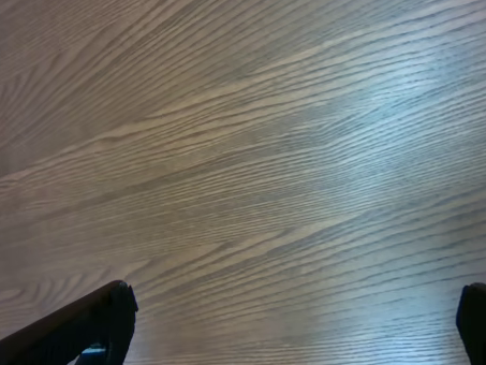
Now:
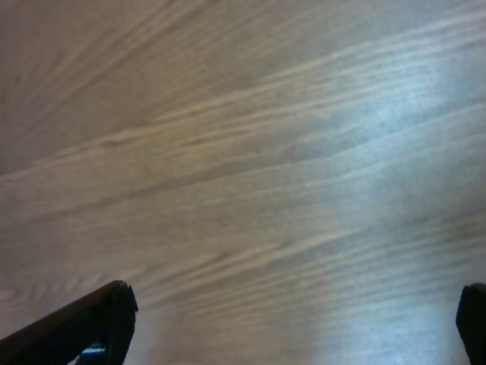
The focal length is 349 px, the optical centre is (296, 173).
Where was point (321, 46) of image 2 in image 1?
[314, 36]
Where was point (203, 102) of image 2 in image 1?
[200, 95]
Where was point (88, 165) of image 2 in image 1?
[89, 162]
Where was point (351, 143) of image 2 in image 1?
[346, 130]
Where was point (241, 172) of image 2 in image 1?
[240, 162]
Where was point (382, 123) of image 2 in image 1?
[376, 109]
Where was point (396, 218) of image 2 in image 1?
[392, 202]
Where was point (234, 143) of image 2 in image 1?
[232, 134]
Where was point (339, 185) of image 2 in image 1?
[336, 171]
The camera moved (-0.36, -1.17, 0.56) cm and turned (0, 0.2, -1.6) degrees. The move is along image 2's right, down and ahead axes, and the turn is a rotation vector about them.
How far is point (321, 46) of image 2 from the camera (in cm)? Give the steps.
In image 1: (314, 36)
Lens distortion: small
With the camera's turn undone = (314, 36) rotated by (0, -0.2, 1.6) degrees = (317, 37)
Shift in y = 37 - 46 = -9 px, too small to triangulate
Depth by eye ≈ 32.4 cm
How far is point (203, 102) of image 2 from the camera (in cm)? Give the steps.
In image 1: (200, 95)
Lens distortion: small
With the camera's turn undone = (200, 95) rotated by (0, -0.2, 1.6) degrees = (201, 92)
Shift in y = 92 - 102 = -10 px
Pixels from centre = 92 - 173 = -81 px
Depth = (focal length × move down - pixels from centre × move ahead) / shift = (349 × (-1.17) - (-81) × 0.56) / (-10) = (-408.33 - (-45.36)) / (-10) = -362.97 / (-10) = 36.3 cm
